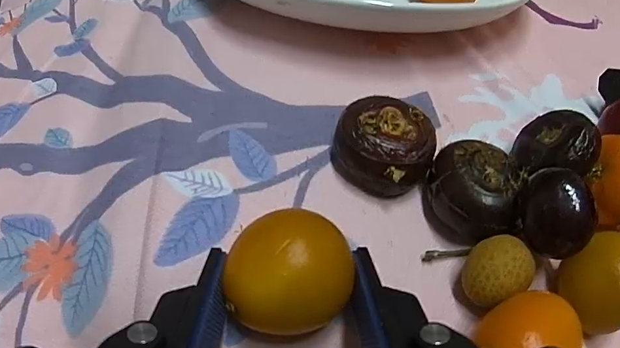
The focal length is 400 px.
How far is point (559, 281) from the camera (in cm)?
10.8
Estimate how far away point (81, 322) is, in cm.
11.6
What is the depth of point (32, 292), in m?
0.12
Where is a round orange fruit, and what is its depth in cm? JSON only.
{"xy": [288, 271], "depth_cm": 10.0}
